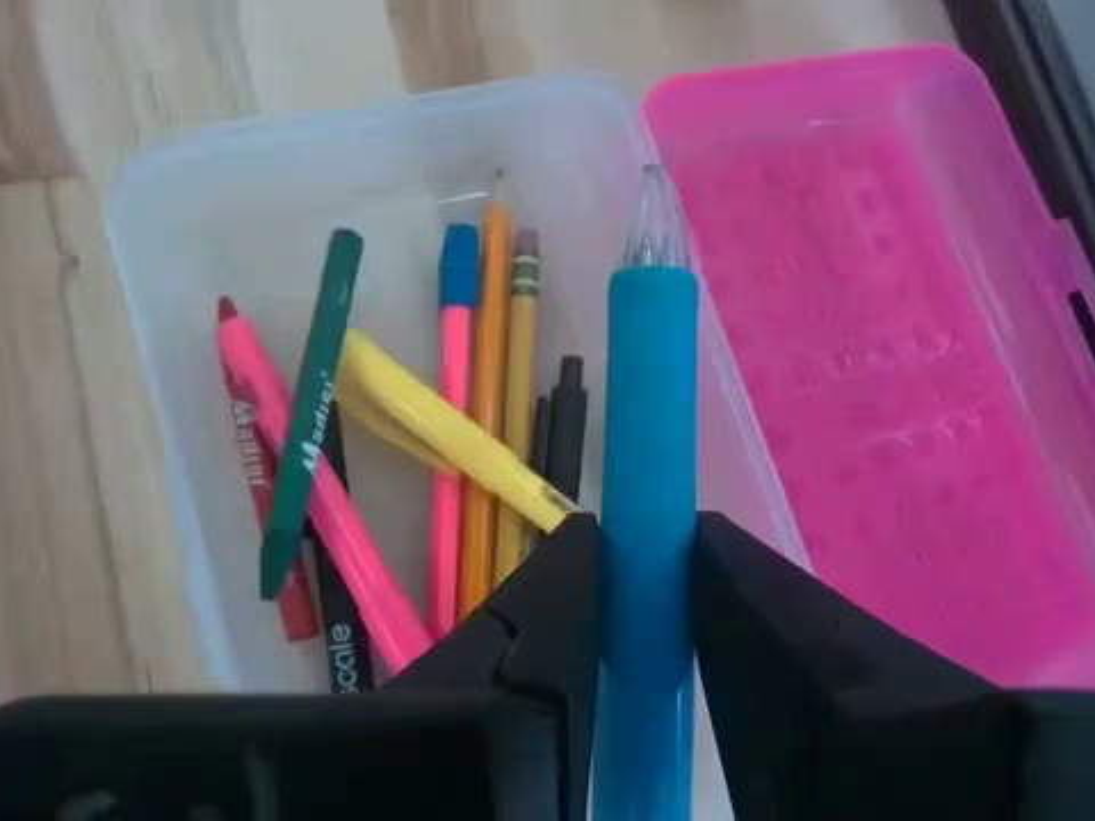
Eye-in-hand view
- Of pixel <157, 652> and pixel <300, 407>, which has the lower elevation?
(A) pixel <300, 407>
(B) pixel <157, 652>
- (B)
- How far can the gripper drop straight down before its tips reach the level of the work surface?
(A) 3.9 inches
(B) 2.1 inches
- (A)
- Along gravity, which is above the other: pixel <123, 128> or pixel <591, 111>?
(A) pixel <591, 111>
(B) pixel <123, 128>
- (A)
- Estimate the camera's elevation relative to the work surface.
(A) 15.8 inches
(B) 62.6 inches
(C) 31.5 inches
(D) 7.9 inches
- (D)
